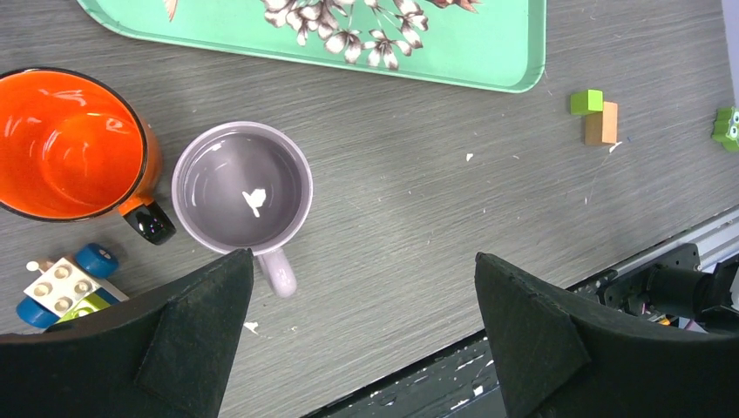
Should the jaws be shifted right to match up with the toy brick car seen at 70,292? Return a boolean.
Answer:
False
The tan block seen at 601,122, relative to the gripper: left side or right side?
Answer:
Right.
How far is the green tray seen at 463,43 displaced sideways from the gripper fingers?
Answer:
4.1 in to the right.
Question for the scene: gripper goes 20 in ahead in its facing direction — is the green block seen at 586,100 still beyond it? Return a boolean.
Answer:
False
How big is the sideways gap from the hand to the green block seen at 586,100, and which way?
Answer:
10.3 in to the right.
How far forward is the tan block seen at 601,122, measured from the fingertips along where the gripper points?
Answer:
11.5 in.
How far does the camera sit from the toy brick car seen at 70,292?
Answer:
10.3 in.
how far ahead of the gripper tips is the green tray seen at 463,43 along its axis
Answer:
12.4 in.
